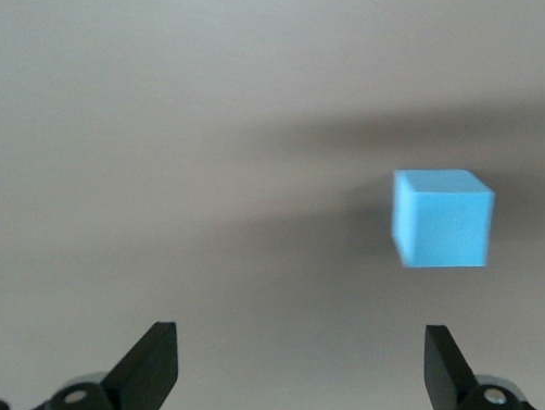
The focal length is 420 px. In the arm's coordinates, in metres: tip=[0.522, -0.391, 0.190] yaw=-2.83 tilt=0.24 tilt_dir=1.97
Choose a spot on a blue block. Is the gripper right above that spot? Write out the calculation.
Blue block: at (442, 207)
Where the gripper would land: (310, 179)
Error right in the image: about 0.084 m
Error up in the image: about 0.004 m
Image right, in the arm's axes = (cos(yaw), sin(yaw)) = (cos(-2.83), sin(-2.83)) = (-0.952, -0.307)
Image up, in the arm's axes = (-sin(yaw), cos(yaw)) = (0.307, -0.952)
Move = error right * image right + error up * image up = 0.084 * (-0.952, -0.307) + 0.004 * (0.307, -0.952) = (-0.079, -0.030) m
Target = tip + move = (0.522, -0.391) + (-0.079, -0.030) = (0.443, -0.421) m
Distance to move = sqrt((-0.079)^2 + (-0.030)^2) = 0.085 m
Lined up (within 0.02 m)? 0.085 >= 0.02, so no
